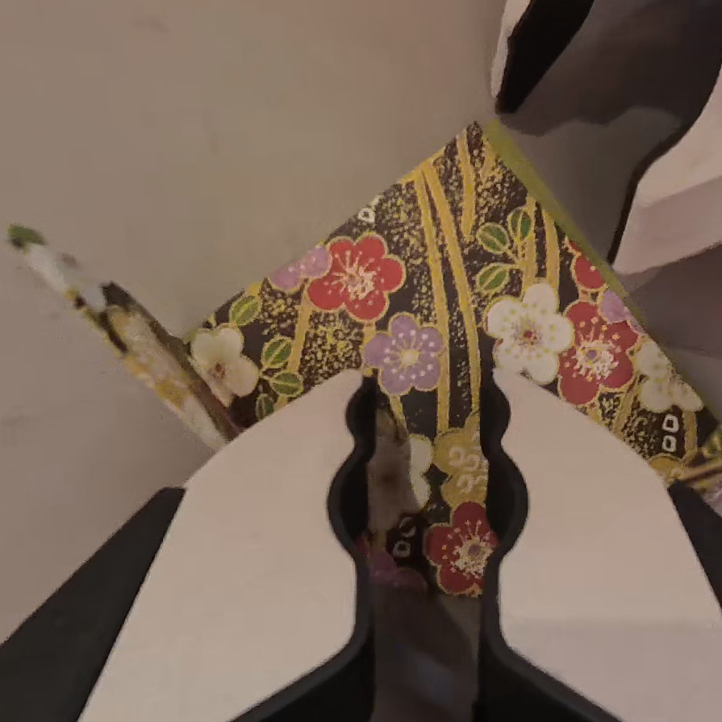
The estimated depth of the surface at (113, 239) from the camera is 16.3 centimetres.
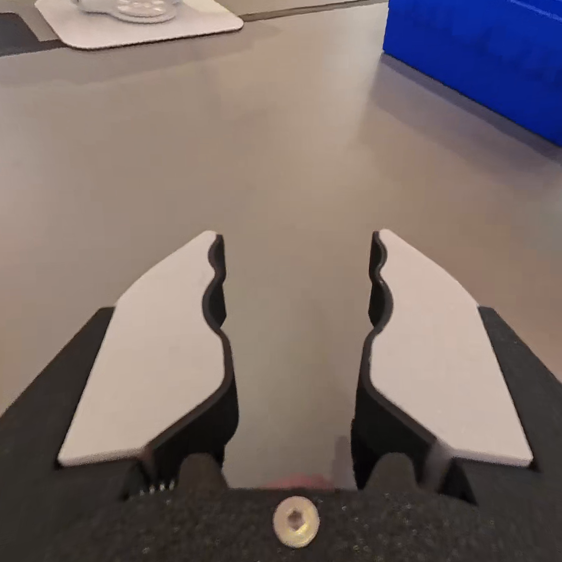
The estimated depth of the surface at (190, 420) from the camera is 6.8 centimetres.
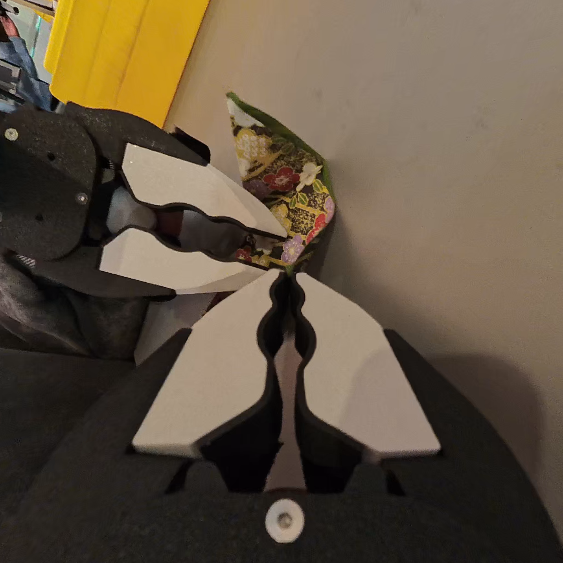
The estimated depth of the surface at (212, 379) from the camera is 7.7 centimetres.
